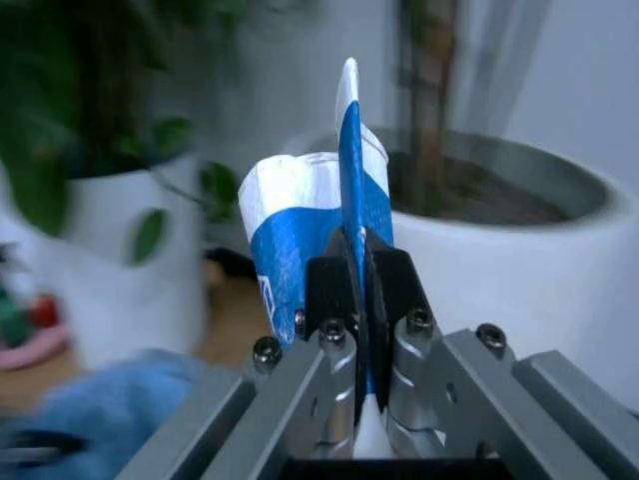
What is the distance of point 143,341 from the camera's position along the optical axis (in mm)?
803

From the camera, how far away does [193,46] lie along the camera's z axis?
108.0 centimetres

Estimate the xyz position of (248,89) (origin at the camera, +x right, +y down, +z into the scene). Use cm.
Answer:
(-21.3, -36.5, 102.4)

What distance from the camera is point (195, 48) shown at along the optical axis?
108.1 centimetres

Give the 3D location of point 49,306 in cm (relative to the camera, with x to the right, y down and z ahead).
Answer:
(-78.4, 13.8, 94.9)

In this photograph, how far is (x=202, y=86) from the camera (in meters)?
1.114

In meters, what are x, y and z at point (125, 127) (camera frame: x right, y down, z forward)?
(-0.437, -0.200, 0.741)

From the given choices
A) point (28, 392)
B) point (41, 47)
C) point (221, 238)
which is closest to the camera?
point (41, 47)

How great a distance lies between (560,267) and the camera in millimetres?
276

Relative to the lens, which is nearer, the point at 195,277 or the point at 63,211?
the point at 63,211

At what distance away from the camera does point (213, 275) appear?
47.23 inches

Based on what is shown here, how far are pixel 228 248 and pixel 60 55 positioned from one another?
77.7cm

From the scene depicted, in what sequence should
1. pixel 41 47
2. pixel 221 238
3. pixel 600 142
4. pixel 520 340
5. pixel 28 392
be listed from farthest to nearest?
1. pixel 221 238
2. pixel 28 392
3. pixel 600 142
4. pixel 41 47
5. pixel 520 340

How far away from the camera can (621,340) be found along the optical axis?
697 millimetres

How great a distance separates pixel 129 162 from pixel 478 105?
78.8 centimetres

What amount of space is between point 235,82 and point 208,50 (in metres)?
0.128

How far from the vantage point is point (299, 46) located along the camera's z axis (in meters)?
0.895

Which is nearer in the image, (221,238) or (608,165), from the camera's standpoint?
(608,165)

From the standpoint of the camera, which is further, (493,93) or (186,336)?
(186,336)

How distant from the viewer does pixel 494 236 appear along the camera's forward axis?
0.864 ft

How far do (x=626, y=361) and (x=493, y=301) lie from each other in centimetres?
69.0

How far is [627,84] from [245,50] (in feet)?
2.984

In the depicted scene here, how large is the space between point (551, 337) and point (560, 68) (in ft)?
1.735
